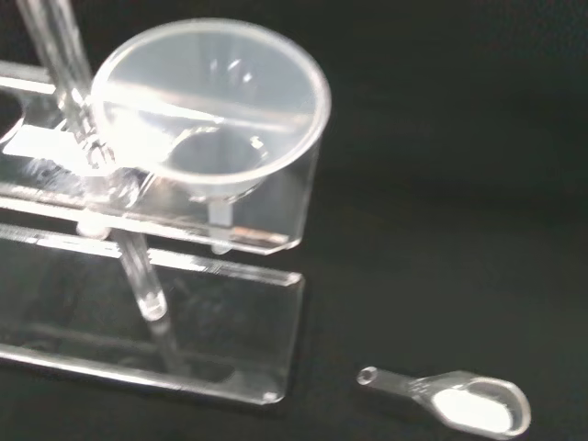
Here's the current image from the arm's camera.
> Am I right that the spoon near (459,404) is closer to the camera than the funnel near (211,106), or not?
no
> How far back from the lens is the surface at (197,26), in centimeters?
25.0 centimeters
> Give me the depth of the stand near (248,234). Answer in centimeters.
23.1 centimeters
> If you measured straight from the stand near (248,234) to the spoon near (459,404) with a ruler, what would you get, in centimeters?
21.4 centimeters
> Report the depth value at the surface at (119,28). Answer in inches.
23.2 inches
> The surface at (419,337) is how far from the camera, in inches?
15.6 inches
